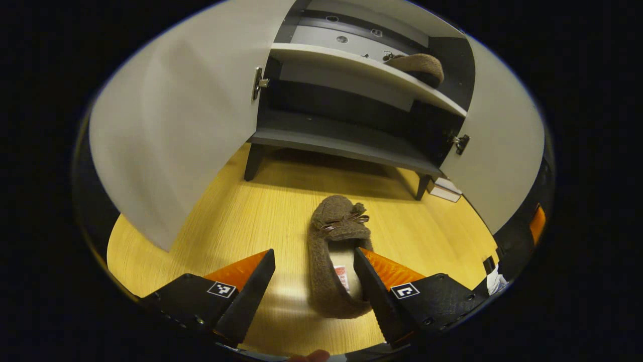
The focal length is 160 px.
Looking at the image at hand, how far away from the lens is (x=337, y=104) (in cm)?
50.0

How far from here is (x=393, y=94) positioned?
445 millimetres

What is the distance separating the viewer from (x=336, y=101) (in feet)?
1.613

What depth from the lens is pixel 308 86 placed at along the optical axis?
0.447m

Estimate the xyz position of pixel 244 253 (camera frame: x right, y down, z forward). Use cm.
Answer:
(-12.3, 12.7, 21.5)

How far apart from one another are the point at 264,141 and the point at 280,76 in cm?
33.9

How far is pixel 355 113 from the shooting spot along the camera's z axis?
520mm

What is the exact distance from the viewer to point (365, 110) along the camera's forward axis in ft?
1.681

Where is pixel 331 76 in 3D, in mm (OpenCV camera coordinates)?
(34, -397, 418)

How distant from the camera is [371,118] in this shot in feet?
1.741

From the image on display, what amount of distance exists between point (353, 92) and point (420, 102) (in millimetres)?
248

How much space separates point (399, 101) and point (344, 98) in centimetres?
20.3

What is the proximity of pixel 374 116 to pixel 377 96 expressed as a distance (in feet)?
0.289

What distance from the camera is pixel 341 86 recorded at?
0.445 metres

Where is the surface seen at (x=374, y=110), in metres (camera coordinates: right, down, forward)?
(0.196, -0.302, 0.508)

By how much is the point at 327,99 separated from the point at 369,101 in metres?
0.148

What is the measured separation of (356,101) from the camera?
19.17 inches
